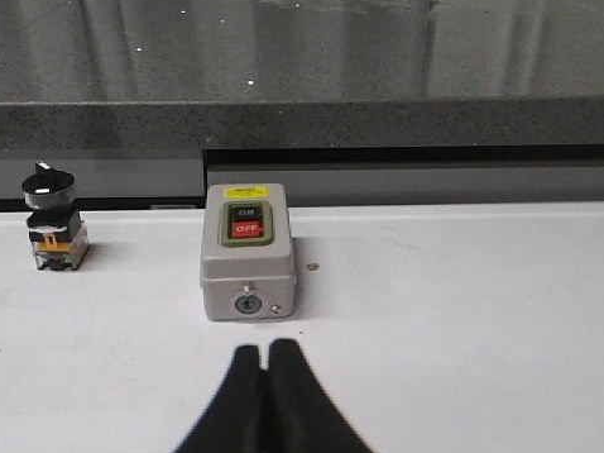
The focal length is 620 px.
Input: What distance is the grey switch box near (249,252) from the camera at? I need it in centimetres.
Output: 37.4 cm.
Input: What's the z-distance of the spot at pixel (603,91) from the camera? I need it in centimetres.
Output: 49.2 cm.
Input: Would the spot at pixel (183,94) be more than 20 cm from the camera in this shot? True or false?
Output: True.
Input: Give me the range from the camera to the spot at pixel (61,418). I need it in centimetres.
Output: 32.3 cm.
